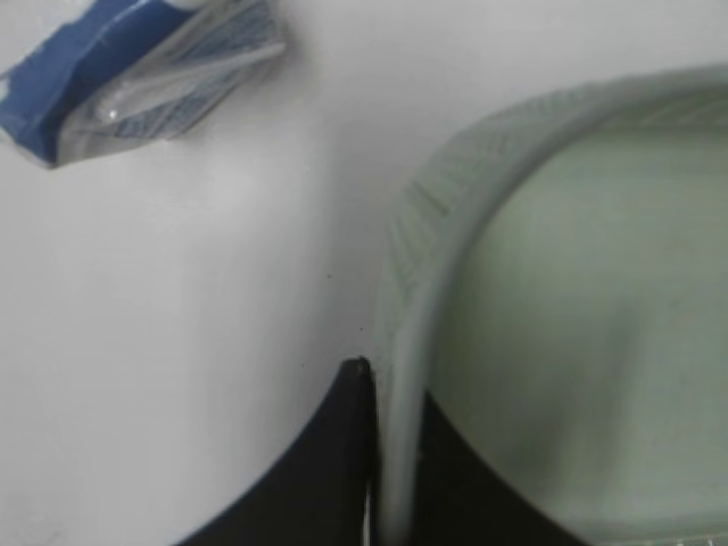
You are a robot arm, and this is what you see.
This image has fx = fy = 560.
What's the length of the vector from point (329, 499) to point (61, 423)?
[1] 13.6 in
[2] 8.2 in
[2] 8.2 in
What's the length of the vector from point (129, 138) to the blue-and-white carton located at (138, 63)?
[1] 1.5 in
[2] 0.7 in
[1] 1.5 in
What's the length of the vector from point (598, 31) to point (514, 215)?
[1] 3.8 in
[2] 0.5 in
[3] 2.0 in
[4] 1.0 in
[1] 3.8 in
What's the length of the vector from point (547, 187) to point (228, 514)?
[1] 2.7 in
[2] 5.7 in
[2] 5.7 in
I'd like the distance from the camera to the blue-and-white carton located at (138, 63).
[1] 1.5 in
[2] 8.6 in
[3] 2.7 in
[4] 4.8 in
[4] 4.8 in
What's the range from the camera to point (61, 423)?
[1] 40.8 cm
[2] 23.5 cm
[2] 23.5 cm
